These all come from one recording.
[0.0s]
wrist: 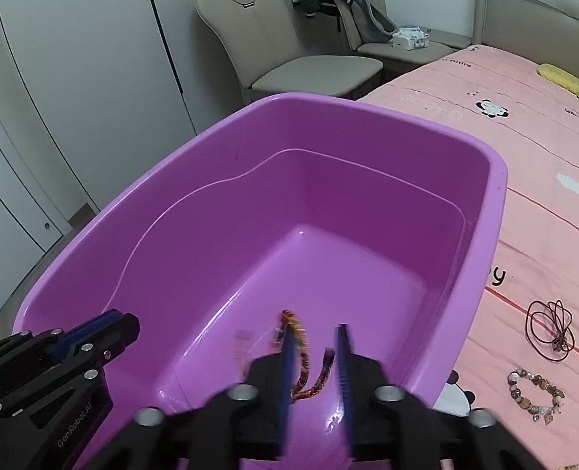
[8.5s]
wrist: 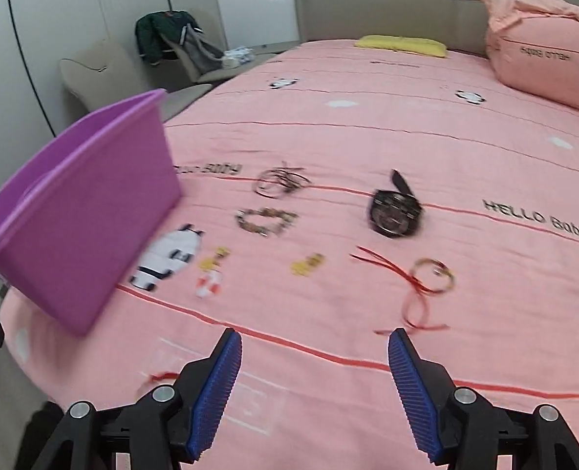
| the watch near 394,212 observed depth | 33.8 centimeters. |
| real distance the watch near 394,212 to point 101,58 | 148.9 centimeters. |
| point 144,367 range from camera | 26.6 centimeters. |
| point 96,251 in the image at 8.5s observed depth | 31.8 centimeters. |
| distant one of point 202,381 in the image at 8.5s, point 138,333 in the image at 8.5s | Point 138,333 in the image at 8.5s. |
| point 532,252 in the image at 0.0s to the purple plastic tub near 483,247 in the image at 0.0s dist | 30.2 centimeters. |
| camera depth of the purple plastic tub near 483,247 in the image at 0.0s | 13.6 centimeters. |
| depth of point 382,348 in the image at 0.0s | 28.2 centimeters. |
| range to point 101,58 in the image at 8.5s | 103.2 centimeters. |
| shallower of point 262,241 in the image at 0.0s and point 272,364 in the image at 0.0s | Point 272,364 in the image at 0.0s. |
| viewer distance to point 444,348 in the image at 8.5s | 22.6 centimeters. |
